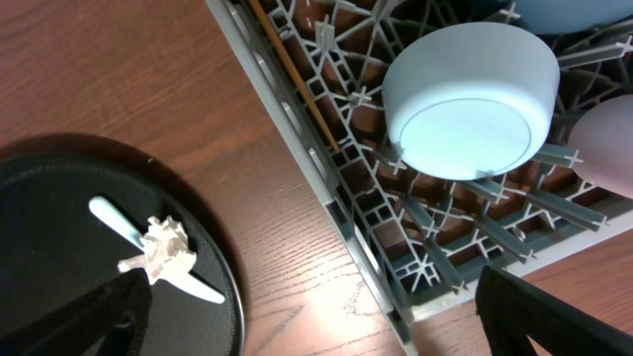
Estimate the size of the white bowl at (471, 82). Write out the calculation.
Real span: about 10.8 cm
Opposite edges: (471, 23), (471, 179)
Span in pixels = 179 - 23 = 156 px
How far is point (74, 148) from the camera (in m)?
0.332
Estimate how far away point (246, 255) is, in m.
0.346
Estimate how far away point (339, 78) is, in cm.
28.5
